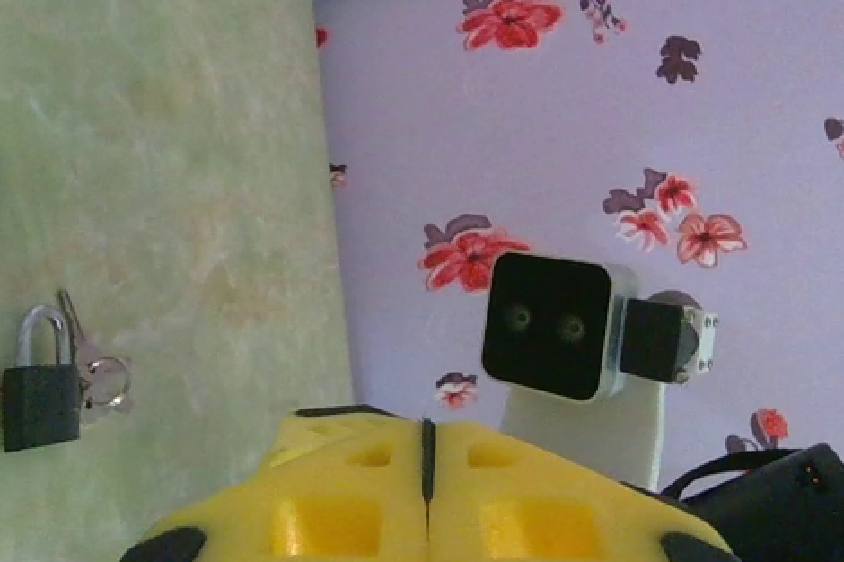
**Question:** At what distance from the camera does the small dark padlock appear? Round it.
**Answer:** approx. 25 cm

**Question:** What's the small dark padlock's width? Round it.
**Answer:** approx. 3 cm

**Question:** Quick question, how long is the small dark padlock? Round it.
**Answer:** approx. 5 cm

